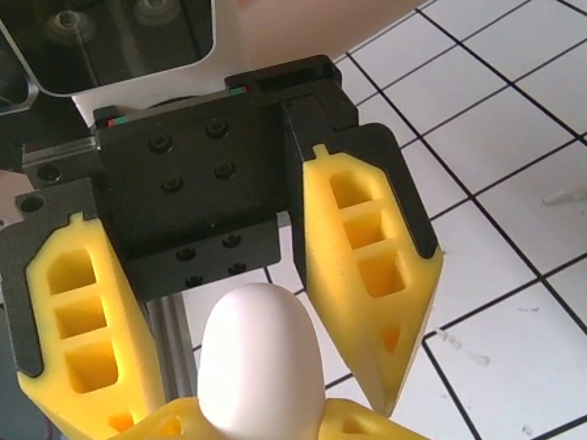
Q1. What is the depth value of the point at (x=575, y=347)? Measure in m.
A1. 0.363

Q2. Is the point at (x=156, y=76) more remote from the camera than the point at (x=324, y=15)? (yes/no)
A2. no

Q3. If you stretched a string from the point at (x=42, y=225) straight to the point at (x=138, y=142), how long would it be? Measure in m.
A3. 0.034

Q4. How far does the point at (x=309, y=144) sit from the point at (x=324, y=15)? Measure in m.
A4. 0.643

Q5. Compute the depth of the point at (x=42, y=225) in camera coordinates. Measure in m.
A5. 0.123

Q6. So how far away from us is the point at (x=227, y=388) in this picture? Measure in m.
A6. 0.080

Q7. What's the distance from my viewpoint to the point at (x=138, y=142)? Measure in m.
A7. 0.139

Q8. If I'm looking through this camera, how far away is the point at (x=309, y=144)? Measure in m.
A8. 0.136

